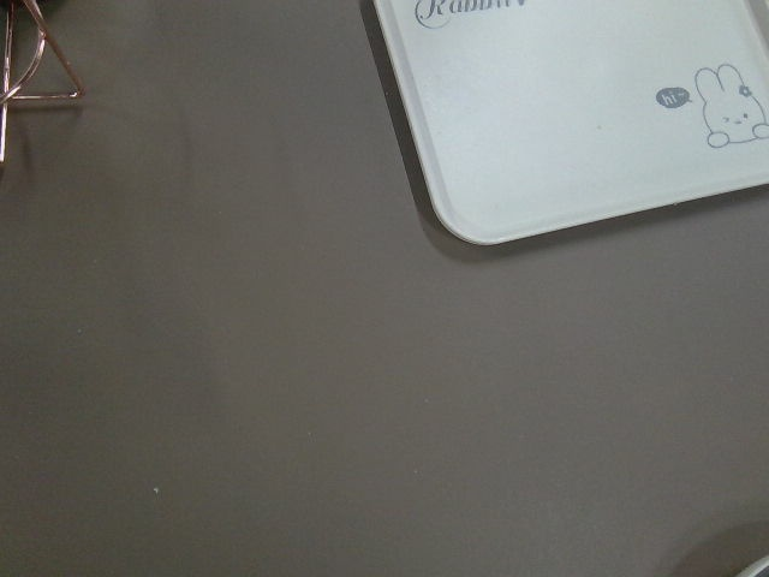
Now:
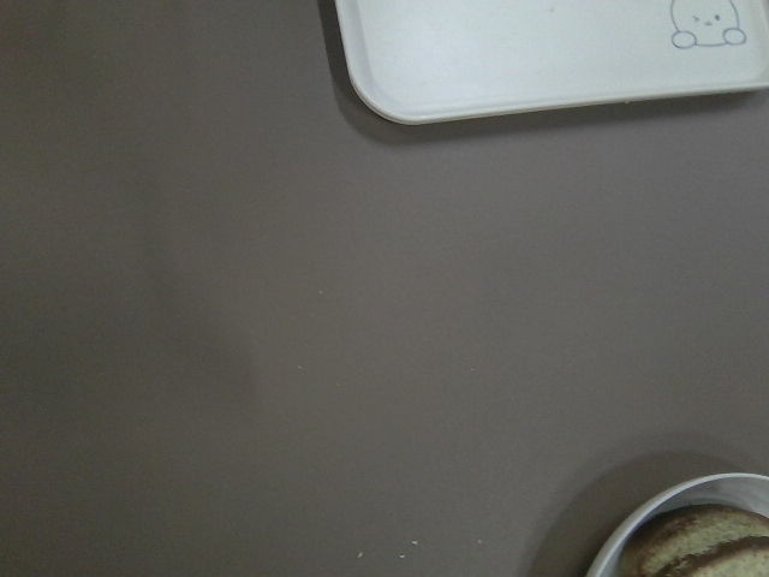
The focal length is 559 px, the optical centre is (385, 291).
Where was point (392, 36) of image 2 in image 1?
[465, 167]
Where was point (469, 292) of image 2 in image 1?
[554, 390]
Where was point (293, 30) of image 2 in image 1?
[381, 171]
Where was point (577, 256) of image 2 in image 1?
[645, 347]
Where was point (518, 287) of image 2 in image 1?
[597, 381]
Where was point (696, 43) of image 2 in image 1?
[729, 142]
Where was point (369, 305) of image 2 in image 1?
[468, 411]
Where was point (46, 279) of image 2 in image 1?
[193, 413]
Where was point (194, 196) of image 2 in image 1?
[310, 327]
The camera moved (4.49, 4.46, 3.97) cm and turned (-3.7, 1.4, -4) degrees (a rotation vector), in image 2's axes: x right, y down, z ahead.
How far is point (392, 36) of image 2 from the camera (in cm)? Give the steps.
Same point in image 1: (465, 167)
Lens distortion: small
Without the rotation = (465, 167) rotated by (3.7, -1.4, 4) degrees = (462, 135)
Parallax in y = 135 − 36 = 99 px
Pixels from centre = 135 − 291 = -156 px
Depth = (focal length × move down − pixels from centre × move ahead) ÷ parallax = (559 × 4.46 − (-156) × 3.97) ÷ 99 = (2493.14 − (-619.32)) ÷ 99 = 3112.46 ÷ 99 = 31.4 cm
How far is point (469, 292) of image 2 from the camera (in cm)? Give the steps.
Same point in image 1: (554, 390)
Lens distortion: small
Without the rotation = (554, 390) rotated by (3.7, -1.4, 4) degrees = (532, 363)
Parallax in y = 363 − 292 = 71 px
Pixels from centre = 363 − 291 = 72 px
Depth = (focal length × move down − pixels from centre × move ahead) ÷ parallax = (559 × 4.46 − 72 × 3.97) ÷ 71 = (2493.14 − 285.84) ÷ 71 = 2207.3 ÷ 71 = 31.1 cm
